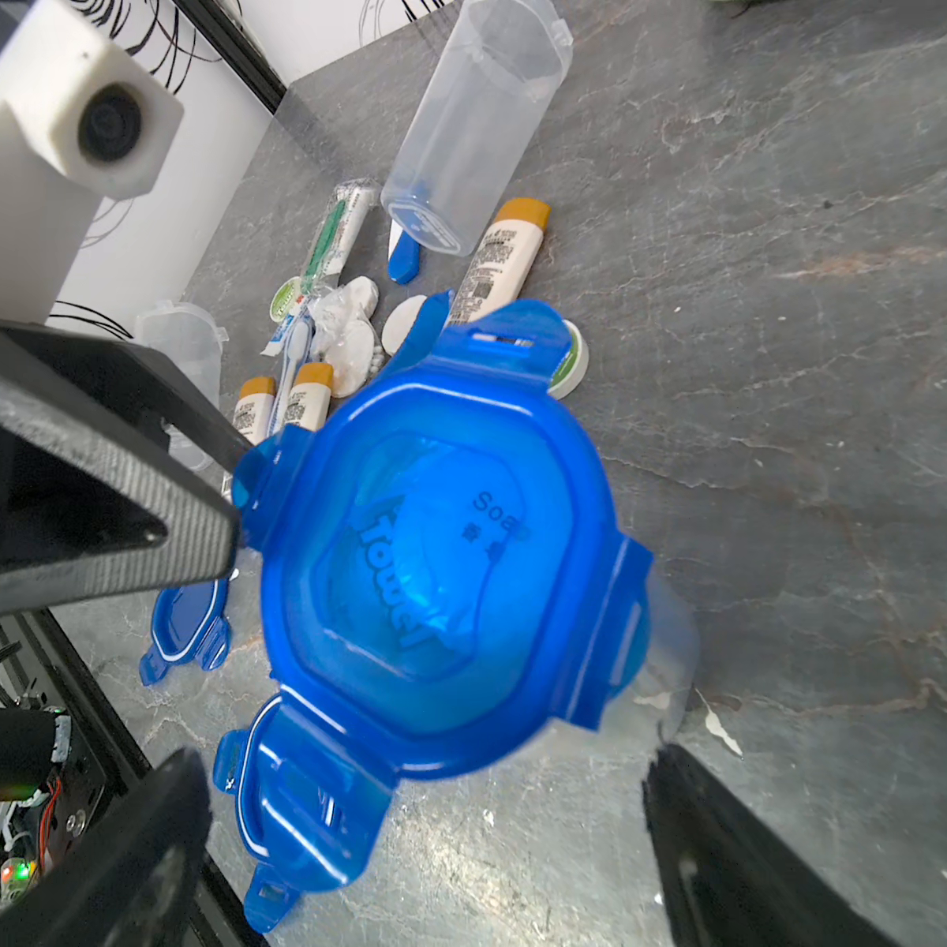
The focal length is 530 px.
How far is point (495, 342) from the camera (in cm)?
12.3
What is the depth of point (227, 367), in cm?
53.8
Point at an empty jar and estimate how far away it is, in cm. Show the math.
Position in the image: (472, 121)
Opposite edges: (423, 95), (529, 142)
Size in the image = √((529 - 423)² + (142 - 95)²) = 116 px
True size ≈ 7.9 cm
Distance from the camera = focal length · true size / size in the image = 530 · 7.9 / 116 = 36.1 cm
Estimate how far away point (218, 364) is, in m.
0.53
